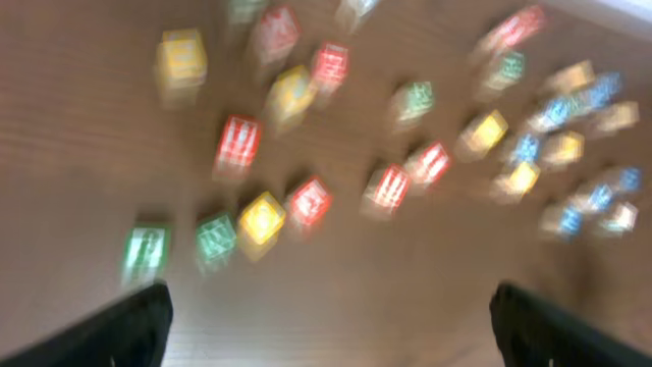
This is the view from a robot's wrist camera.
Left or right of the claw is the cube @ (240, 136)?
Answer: left
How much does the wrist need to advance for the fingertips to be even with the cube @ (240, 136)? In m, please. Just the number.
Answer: 0.21
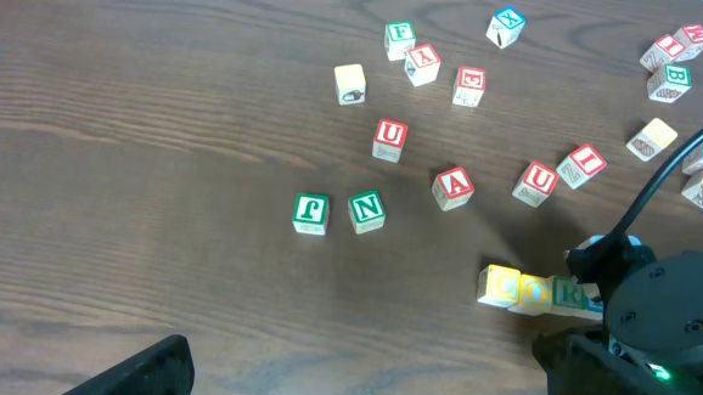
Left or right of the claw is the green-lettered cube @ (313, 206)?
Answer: left
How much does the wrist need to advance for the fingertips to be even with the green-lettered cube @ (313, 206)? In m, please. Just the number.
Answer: 0.27
